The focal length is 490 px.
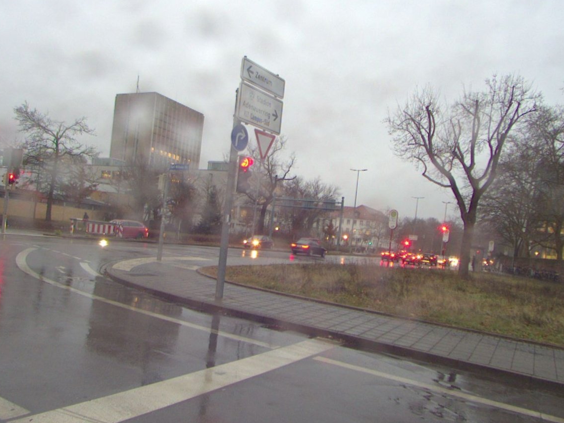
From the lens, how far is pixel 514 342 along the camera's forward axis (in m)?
9.90

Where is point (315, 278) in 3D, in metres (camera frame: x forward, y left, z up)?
(16.26, -1.07, -2.13)

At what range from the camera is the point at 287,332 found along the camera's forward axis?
8851 millimetres

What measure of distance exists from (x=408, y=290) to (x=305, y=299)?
9.54ft

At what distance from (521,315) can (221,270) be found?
860cm

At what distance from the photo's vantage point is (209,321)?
8567 millimetres

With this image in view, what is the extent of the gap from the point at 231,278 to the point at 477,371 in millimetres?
8183

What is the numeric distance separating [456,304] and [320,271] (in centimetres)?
626

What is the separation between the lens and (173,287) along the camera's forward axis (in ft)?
38.9

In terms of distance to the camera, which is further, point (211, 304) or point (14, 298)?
point (211, 304)

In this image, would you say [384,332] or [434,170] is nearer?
[384,332]

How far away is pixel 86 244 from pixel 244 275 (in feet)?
57.7

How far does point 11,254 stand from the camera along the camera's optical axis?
47.5 ft

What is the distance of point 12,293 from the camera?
8467 millimetres

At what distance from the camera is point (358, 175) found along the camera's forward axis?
74.4 metres

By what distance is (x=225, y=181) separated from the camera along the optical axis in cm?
1146

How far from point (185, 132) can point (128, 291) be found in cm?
375

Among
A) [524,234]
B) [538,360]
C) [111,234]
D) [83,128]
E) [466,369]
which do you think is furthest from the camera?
[524,234]

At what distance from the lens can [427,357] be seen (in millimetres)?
8039

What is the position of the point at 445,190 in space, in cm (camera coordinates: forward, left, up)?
(2566, -823, 96)

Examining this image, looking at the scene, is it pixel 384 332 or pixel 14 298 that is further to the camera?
pixel 384 332

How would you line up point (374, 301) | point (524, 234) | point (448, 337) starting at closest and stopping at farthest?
point (448, 337)
point (374, 301)
point (524, 234)

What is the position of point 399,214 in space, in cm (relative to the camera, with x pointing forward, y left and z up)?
(3147, -730, -19)
